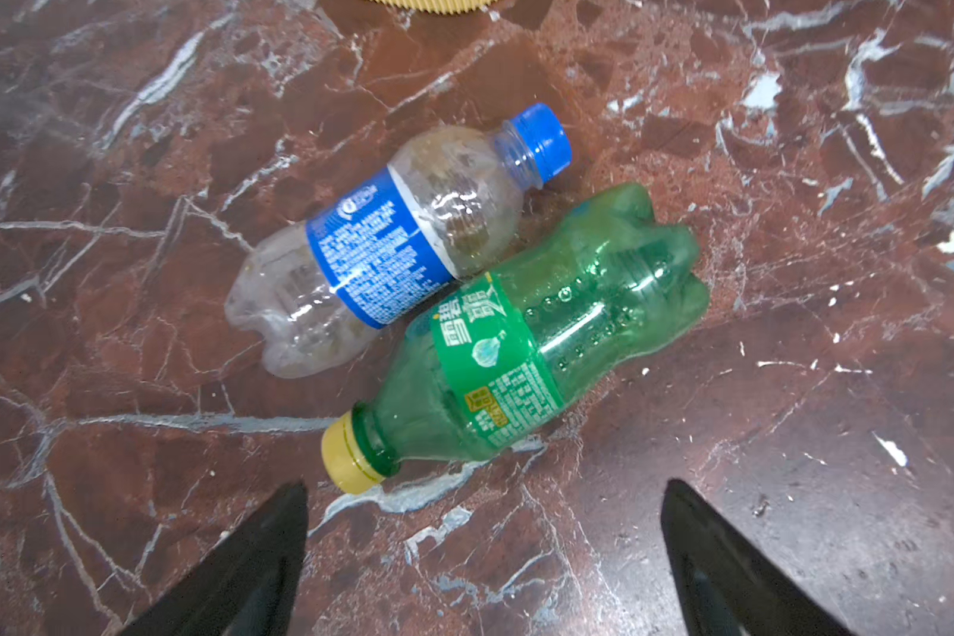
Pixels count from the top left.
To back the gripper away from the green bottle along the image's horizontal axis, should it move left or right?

left

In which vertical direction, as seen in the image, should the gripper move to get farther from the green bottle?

down

